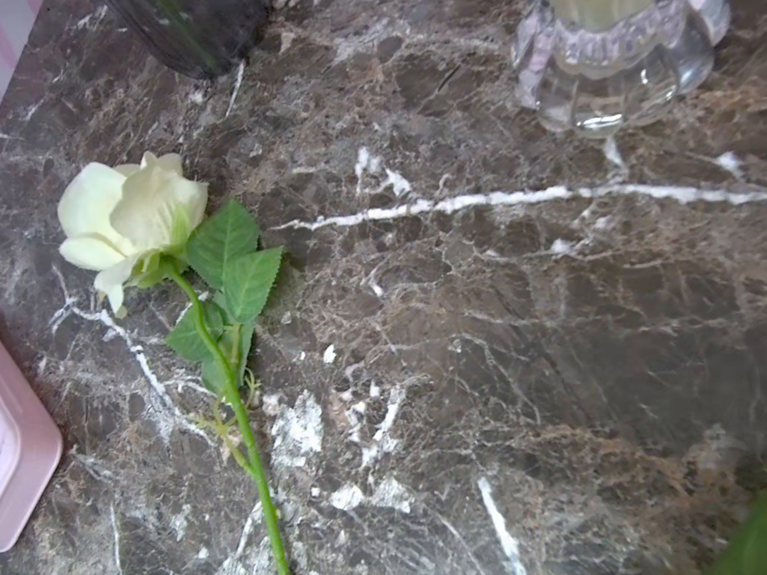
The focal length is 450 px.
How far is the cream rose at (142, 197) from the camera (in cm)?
25.5
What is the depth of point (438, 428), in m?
0.21
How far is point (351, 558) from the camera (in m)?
0.21
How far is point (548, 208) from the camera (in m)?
0.21
